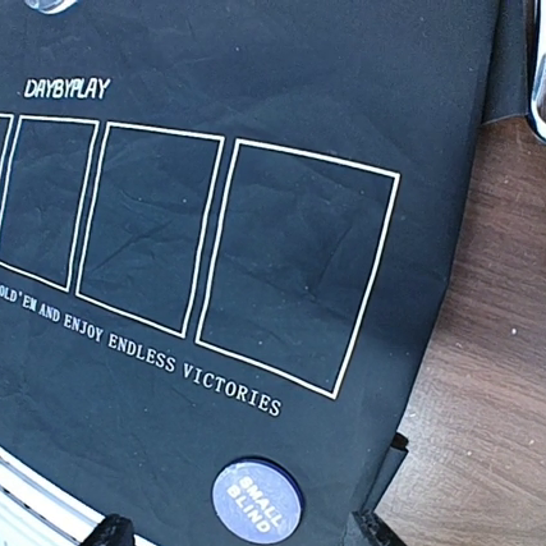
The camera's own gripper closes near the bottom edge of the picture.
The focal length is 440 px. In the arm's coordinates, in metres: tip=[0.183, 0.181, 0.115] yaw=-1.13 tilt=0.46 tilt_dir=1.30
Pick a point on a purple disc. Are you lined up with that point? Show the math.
Purple disc: at (256, 498)
Going straight down, the gripper lands at: (317, 404)
Offset right in the picture: about -0.029 m
Offset up in the picture: about -0.053 m
Picture right, in the arm's axes = (cos(yaw), sin(yaw)) = (cos(-1.13), sin(-1.13)) = (0.427, -0.904)
Picture up, in the arm's axes = (-sin(yaw), cos(yaw)) = (0.904, 0.427)
Move = offset right * picture right + offset up * picture up = -0.029 * (0.427, -0.904) + (-0.053) * (0.904, 0.427) = (-0.060, 0.004) m
Target = tip + move = (0.183, 0.181) + (-0.060, 0.004) = (0.123, 0.185) m
Length of the move = sqrt((-0.060)^2 + 0.004^2) = 0.060 m
Lined up (within 0.02 m)? 0.060 >= 0.02, so no
